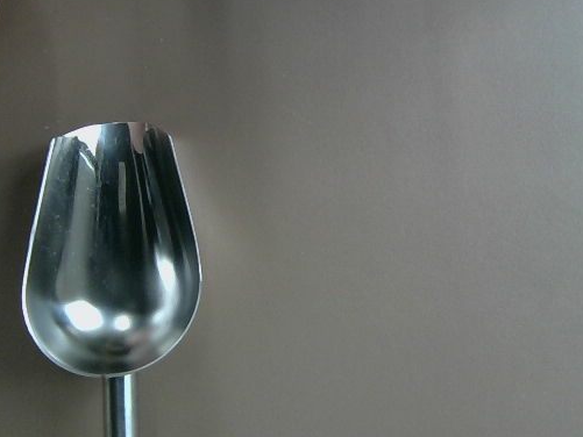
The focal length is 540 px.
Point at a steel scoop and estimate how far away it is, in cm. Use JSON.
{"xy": [112, 266], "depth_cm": 31.7}
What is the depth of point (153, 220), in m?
0.322
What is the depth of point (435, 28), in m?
0.358
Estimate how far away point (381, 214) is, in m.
0.356
